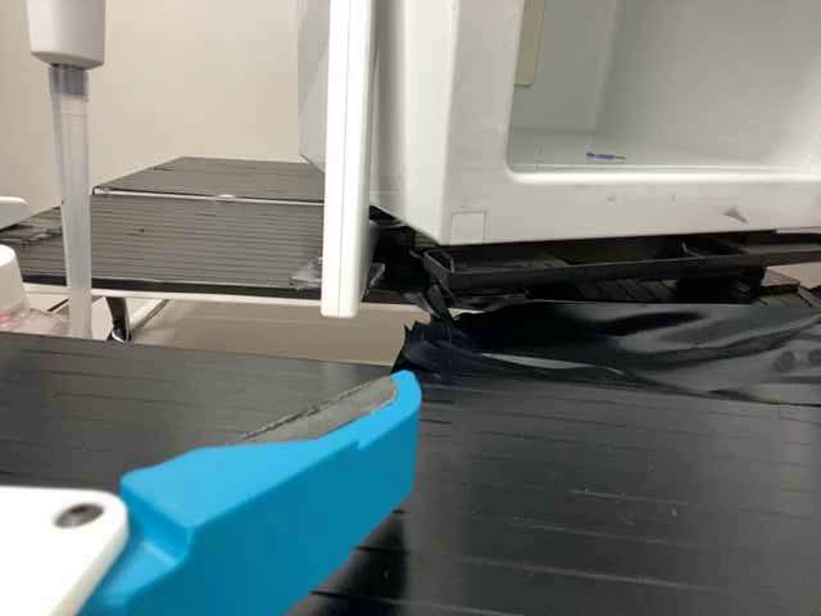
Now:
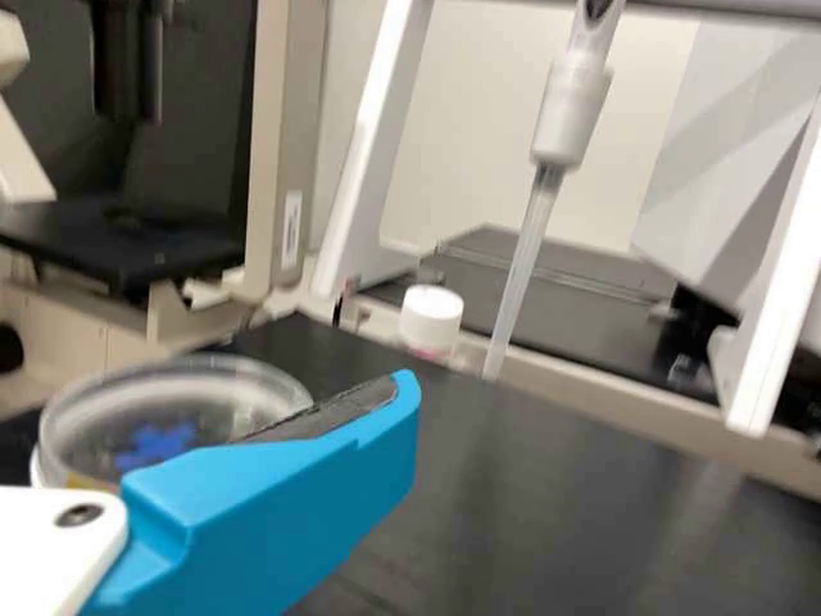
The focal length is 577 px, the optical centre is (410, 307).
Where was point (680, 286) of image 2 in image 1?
hidden
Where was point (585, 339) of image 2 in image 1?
[224, 259]
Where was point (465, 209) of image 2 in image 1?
[171, 142]
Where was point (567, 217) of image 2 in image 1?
[282, 133]
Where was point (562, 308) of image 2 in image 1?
[217, 231]
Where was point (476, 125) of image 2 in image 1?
[155, 43]
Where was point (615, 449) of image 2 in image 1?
[181, 379]
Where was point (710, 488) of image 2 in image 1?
[277, 391]
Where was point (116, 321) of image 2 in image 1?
out of view
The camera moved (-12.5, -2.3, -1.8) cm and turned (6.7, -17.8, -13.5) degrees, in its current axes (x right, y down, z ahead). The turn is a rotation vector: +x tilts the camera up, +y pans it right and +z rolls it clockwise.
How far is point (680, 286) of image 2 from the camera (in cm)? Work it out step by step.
Match in image 1: hidden, so can't triangulate
Depth ≈ 54.7 cm
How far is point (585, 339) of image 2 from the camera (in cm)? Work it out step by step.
Match in image 1: (224, 259)
Lens distortion: small
Without the rotation = (224, 259) rotated by (-6.7, 17.8, 13.5) degrees = (416, 308)
Shift in x = 416 - 585 = -169 px
Pixels from centre = 416 - 410 = 6 px
Depth = (focal length · move right - pixels from centre · move ahead) / shift = (577 · (-12.5) - 6 · (-1.8)) / (-169) = (-7212.5 - (-10.8)) / (-169) = -7201.7 / (-169) = 42.6 cm
